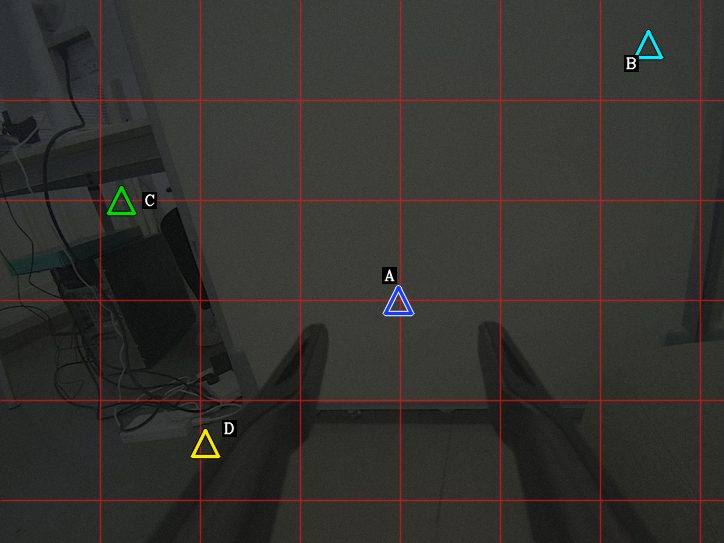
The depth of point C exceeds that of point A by 219.2cm.
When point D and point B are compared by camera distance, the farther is point D.
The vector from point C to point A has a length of 295.4cm.
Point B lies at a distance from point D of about 121.7cm.
